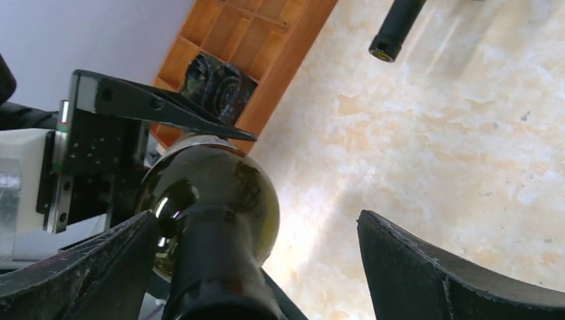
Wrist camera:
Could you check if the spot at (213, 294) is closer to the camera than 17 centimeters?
yes
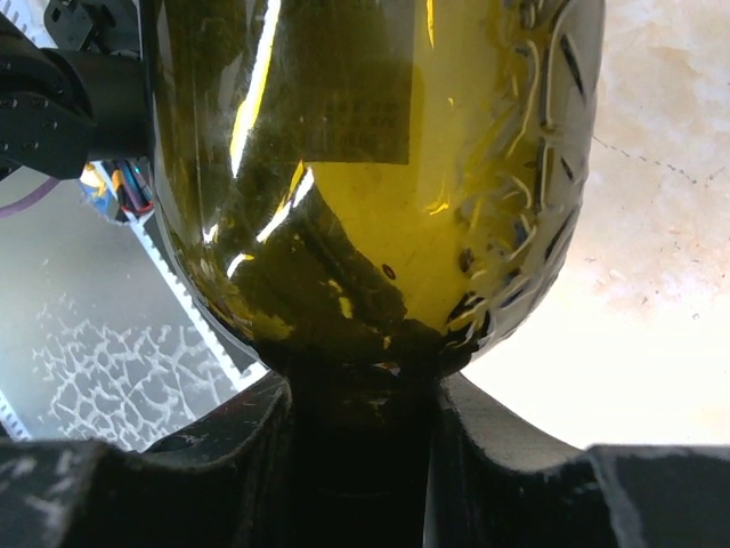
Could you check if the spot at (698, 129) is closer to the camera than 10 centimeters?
no
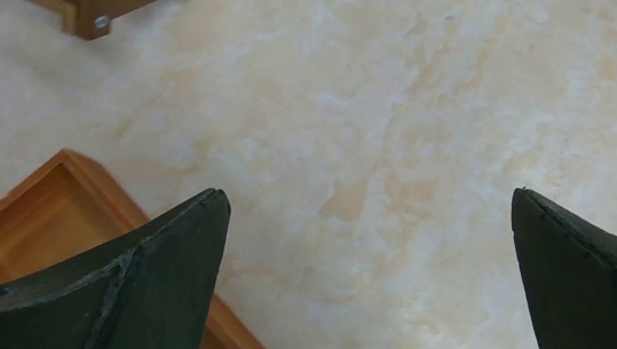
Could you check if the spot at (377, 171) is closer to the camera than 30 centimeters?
no
